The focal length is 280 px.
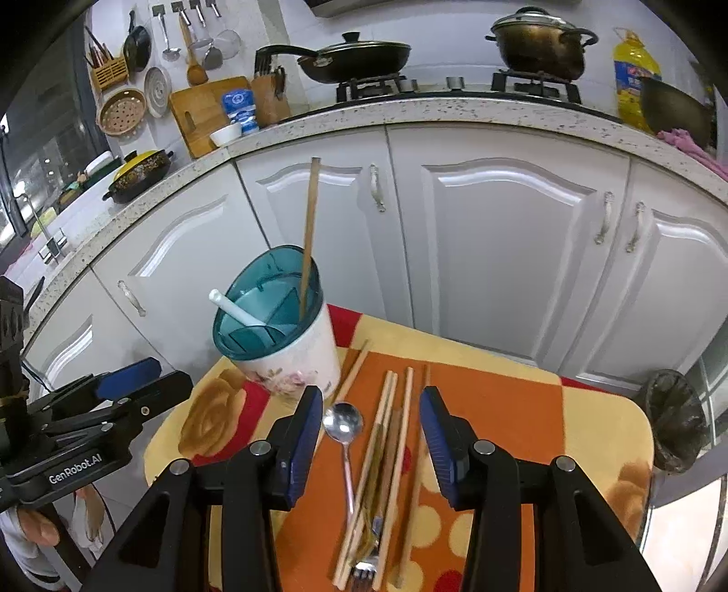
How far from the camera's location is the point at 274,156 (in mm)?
555

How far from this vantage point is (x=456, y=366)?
0.303m

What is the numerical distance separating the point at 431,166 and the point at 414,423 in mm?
425

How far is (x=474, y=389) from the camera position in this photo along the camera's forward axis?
0.914ft

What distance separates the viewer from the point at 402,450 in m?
0.247

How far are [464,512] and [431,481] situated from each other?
45 millimetres

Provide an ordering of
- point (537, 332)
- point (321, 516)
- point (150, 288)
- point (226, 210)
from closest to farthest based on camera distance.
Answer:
point (321, 516) → point (150, 288) → point (537, 332) → point (226, 210)

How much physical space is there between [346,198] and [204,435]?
0.529m

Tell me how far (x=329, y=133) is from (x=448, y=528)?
63.5cm

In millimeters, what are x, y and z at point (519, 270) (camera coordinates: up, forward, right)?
(108, 510, 316)

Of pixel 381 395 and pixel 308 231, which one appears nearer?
pixel 308 231

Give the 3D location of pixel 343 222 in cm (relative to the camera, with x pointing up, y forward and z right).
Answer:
(23.9, 63.0, -5.4)

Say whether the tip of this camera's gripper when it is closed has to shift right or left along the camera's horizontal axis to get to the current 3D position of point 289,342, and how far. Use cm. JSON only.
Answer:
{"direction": "left", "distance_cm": 6.4}

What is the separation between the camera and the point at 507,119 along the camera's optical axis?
29.7cm

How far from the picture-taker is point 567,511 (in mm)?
44

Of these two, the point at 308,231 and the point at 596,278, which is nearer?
the point at 308,231

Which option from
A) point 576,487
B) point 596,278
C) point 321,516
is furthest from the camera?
point 596,278

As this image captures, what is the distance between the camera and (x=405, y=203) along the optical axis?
1.722 feet

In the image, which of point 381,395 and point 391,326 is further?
point 391,326

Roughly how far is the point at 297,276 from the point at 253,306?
0.061 m

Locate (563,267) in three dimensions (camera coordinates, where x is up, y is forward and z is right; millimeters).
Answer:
(110, 448, 390)

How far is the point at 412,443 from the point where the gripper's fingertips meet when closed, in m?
0.155

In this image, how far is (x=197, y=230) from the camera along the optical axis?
0.585 meters

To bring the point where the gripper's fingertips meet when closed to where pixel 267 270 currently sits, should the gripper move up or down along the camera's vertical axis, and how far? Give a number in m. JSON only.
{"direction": "up", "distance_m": 0.094}

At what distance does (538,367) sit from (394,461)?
635 millimetres

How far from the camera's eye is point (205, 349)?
0.685m

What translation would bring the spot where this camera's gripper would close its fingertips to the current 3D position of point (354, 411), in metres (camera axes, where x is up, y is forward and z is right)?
(-0.053, 0.145, -0.014)
